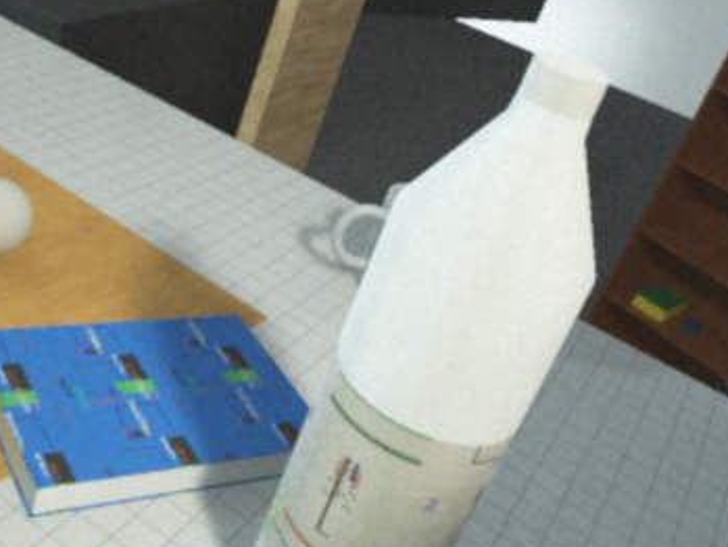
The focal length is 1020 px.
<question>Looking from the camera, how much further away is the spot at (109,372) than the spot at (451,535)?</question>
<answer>About 13.0 cm</answer>
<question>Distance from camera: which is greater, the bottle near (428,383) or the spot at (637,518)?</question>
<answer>The spot at (637,518)</answer>
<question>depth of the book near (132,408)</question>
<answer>About 59.5 cm</answer>
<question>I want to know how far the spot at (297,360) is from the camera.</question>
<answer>About 74.1 cm</answer>
